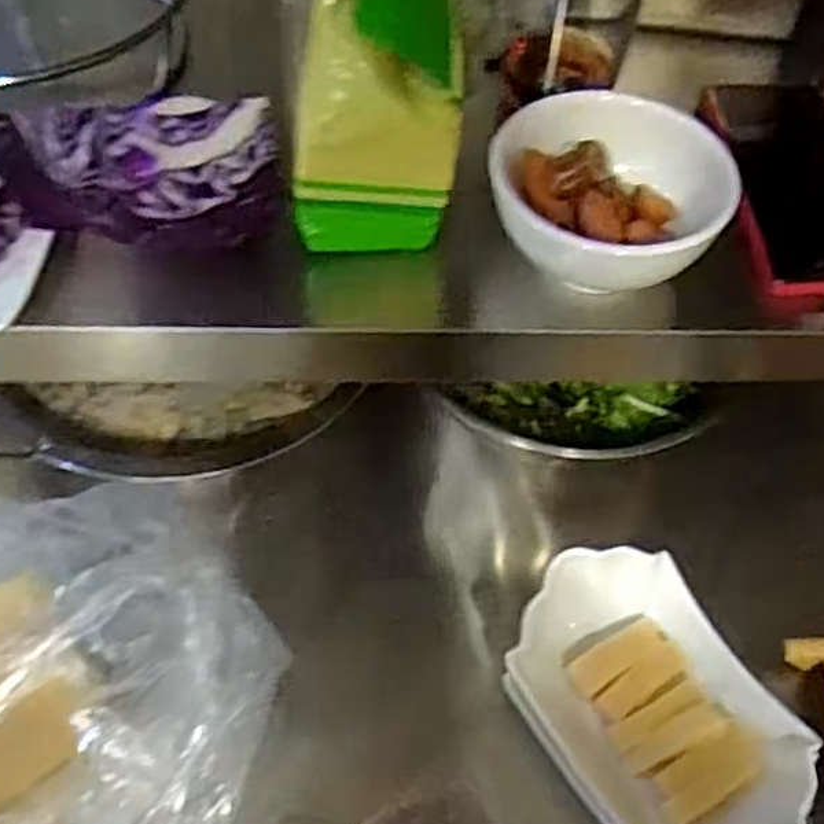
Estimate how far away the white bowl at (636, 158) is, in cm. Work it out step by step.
Opposite edges: (491, 191), (742, 191)
Real size: about 12.1 cm
Size in pixels = 742 - 491 = 251 px
Focal length: about 900 px
Distance = focal length * real size / size in pixels = 900 * 12.1 / 251 = 43.4 cm
